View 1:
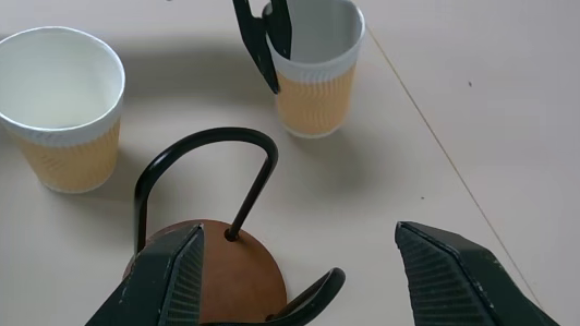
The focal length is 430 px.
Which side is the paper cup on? left
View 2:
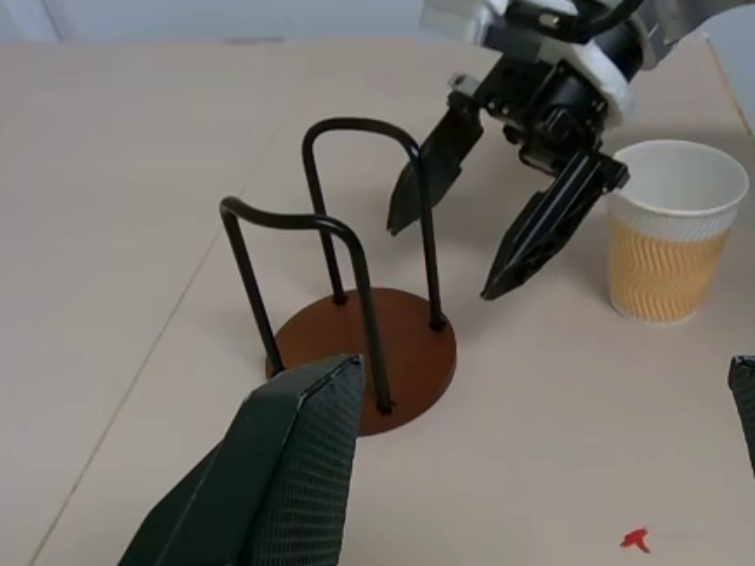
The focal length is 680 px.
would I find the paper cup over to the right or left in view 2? right
